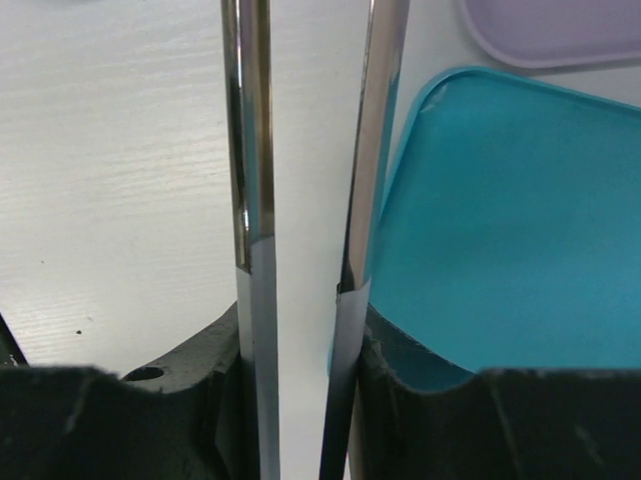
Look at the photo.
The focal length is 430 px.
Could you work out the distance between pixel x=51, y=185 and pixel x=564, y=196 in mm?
249 mm
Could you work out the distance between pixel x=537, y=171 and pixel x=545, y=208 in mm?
20 mm
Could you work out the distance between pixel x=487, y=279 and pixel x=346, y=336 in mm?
160 mm
